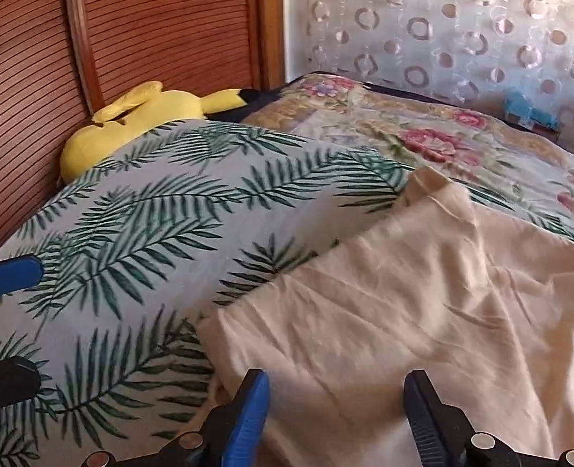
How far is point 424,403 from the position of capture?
83mm

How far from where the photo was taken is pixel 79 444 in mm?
141

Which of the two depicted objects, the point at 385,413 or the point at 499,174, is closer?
the point at 385,413

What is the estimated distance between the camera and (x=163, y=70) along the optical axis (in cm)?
86.3

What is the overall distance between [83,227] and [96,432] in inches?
7.99

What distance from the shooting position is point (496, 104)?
1.449 meters

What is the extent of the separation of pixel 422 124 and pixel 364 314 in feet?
3.429

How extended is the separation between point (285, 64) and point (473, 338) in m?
2.252

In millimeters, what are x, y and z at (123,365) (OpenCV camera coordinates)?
(-107, 77, 180)

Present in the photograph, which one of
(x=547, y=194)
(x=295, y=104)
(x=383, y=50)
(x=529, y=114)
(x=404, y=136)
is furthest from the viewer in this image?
(x=383, y=50)

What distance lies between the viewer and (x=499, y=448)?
0.179ft

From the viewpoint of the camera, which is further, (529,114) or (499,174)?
(529,114)

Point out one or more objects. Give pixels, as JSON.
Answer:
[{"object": "wooden wardrobe", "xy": [71, 36]}]

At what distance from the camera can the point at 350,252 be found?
0.166 metres

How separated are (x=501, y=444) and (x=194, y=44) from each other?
1.144m

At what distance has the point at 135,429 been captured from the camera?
5.87 inches

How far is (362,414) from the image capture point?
107 millimetres

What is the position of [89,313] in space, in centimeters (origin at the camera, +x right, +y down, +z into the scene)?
(-15.1, 5.2, 21.2)
